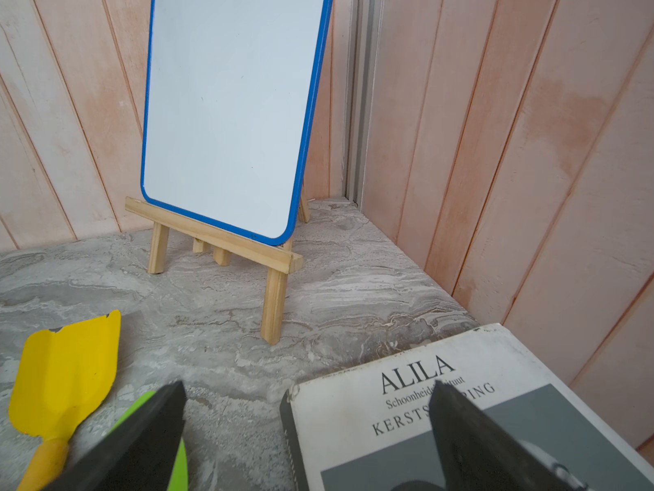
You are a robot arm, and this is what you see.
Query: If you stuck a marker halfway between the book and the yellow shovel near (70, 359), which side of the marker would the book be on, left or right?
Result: right
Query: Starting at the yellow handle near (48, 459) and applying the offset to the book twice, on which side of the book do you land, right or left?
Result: right
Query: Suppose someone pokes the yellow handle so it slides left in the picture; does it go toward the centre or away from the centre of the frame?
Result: away from the centre
